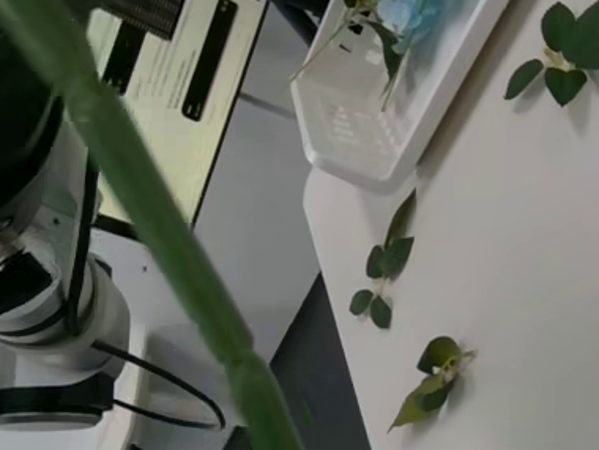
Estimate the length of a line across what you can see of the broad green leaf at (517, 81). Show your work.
Actual size ≈ 4.1 cm
Edges: (505, 94), (539, 60)
Size in pixels = √((539 − 505)² + (94 − 60)²) = 48 px
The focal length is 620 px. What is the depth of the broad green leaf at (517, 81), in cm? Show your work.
Distance from the camera = focal length × actual size / size in pixels = 620 × 4.1 / 48 = 53.0 cm
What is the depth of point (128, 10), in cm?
188.5
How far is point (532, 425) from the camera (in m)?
0.43
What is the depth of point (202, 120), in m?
2.00
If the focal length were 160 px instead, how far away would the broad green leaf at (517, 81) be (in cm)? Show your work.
Distance from the camera = focal length × actual size / size in pixels = 160 × 4.1 / 48 = 13.7 cm
